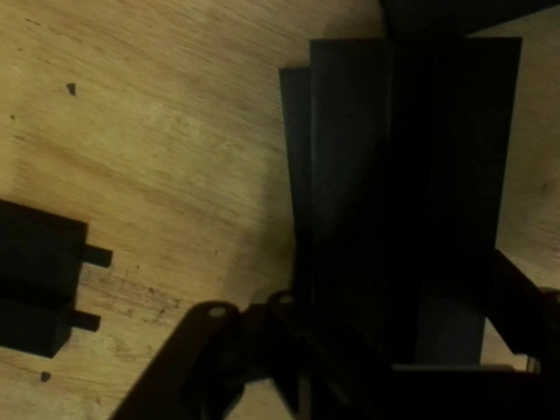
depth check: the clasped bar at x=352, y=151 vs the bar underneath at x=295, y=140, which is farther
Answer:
the bar underneath
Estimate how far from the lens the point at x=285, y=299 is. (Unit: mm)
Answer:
120 mm
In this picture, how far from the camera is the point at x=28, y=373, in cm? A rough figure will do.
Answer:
23 cm
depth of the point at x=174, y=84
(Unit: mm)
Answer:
173 mm
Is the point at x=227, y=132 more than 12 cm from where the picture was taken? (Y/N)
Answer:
Y
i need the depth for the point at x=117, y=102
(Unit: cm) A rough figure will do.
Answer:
18 cm
